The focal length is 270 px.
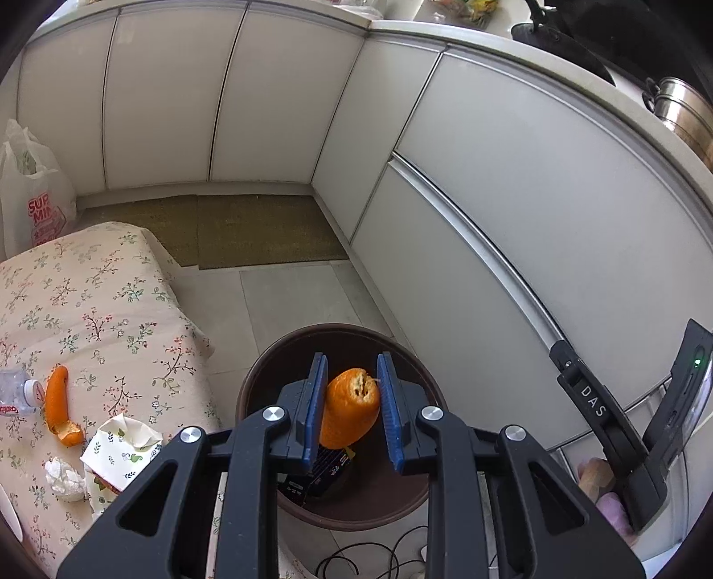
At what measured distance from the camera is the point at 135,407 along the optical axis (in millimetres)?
215

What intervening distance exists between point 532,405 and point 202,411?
49.8 cm

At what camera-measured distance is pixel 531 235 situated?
1.195 ft

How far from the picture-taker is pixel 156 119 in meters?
0.55

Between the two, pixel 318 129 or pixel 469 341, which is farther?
pixel 318 129

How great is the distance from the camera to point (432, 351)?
1.908 feet

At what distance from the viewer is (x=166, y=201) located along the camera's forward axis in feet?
2.58

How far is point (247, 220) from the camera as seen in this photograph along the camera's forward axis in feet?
2.88

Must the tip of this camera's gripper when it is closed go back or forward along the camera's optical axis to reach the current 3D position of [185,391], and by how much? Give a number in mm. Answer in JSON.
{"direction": "forward", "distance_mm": 126}

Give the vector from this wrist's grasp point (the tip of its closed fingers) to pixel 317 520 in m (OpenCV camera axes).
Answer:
(-0.032, 0.179, 0.063)

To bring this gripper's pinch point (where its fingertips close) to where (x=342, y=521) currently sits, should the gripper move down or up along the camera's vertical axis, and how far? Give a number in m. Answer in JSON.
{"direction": "down", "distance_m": 0.188}

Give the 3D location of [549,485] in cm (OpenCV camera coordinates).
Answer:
(5.2, 5.1, 4.5)

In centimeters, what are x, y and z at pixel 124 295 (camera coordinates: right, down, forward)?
(-32.2, 0.2, 29.0)

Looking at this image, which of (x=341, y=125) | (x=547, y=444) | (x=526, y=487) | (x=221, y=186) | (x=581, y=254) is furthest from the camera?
(x=221, y=186)

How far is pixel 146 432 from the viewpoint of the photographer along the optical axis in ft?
0.61

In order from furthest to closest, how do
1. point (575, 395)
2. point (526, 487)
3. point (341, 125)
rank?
point (341, 125) > point (575, 395) > point (526, 487)

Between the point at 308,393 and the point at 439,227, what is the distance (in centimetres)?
50.8

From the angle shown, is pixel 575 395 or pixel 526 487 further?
pixel 575 395

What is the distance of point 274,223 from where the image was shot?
91.6 cm

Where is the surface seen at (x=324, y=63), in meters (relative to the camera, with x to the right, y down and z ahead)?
(-0.087, -0.744, 0.647)

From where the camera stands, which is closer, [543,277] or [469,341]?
[543,277]

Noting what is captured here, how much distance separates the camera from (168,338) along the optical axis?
28.8cm

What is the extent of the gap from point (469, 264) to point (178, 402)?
50.6 centimetres

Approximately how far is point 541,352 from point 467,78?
53.8cm

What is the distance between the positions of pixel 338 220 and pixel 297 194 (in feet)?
1.02

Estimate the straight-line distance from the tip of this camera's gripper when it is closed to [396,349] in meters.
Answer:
0.25

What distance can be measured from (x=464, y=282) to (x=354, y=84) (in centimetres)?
72.3
